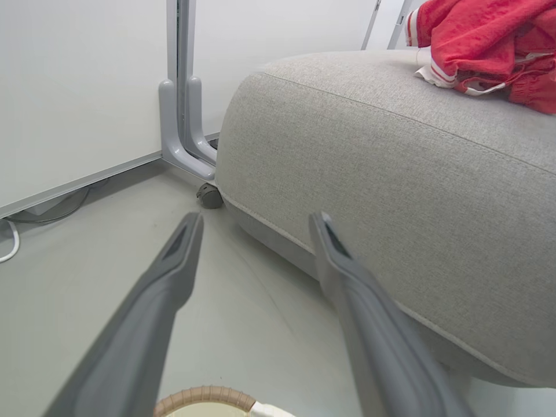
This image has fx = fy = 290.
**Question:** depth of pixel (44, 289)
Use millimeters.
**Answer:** 421

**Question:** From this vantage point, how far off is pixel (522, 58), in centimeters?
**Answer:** 30.6

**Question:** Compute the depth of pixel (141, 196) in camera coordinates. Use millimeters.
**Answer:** 636

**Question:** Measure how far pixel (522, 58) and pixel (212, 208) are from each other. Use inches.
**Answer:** 22.5

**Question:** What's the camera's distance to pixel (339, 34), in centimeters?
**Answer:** 111.1

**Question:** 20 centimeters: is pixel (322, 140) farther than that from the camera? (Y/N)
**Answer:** Y

